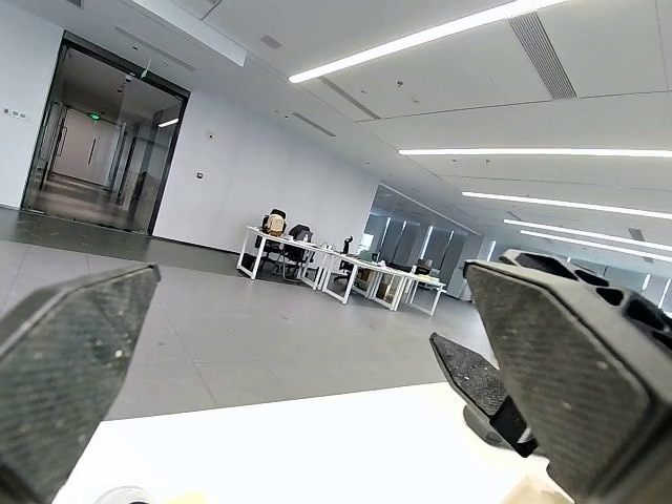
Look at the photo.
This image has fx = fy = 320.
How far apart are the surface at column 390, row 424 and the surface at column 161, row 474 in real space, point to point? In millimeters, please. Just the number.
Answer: 388
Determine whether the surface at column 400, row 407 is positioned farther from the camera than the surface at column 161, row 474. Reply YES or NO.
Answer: YES.
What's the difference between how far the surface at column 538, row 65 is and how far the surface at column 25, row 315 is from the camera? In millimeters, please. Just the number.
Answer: 2205
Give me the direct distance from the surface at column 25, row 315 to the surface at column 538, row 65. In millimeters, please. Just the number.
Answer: 3042
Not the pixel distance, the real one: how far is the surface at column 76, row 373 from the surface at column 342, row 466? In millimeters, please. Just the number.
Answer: 468
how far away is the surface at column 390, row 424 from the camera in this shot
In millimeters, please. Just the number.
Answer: 594
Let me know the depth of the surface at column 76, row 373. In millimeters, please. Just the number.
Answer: 71
